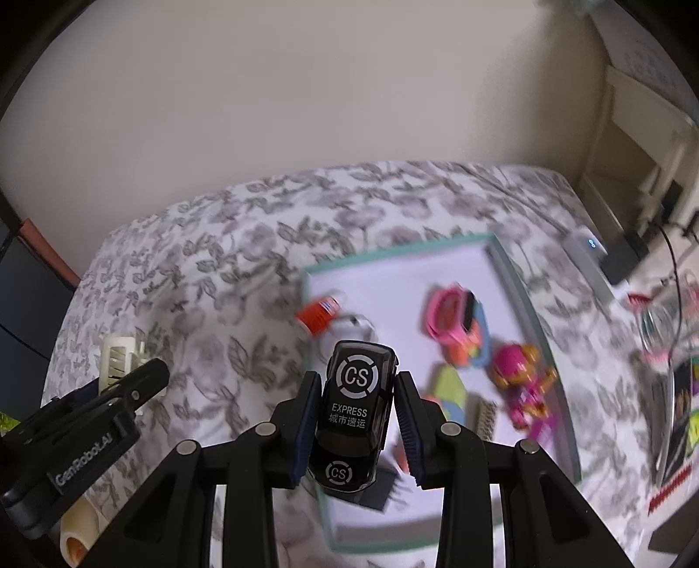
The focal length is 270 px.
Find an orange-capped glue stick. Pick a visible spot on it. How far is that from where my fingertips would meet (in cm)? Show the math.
Where the fingertips would meet: at (356, 381), depth ~ 12.9 cm
Orange-capped glue stick: at (321, 313), depth ~ 24.9 cm
Forward = object depth - fingertip depth = 24.9 - 12.9 = 12.0 cm
Right of the fingertips ~ -3.1 cm
Down from the fingertips ~ -3.1 cm
Total distance = sqrt(forward**2 + right**2 + down**2) = sqrt(12.0**2 + (-3.1)**2 + (-3.1)**2) = 12.8 cm
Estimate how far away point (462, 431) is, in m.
0.076
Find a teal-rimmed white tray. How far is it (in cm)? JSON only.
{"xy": [516, 280], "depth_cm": 24.6}
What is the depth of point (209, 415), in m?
0.252
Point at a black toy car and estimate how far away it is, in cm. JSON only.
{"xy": [356, 406], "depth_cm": 10.0}
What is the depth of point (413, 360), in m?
0.248
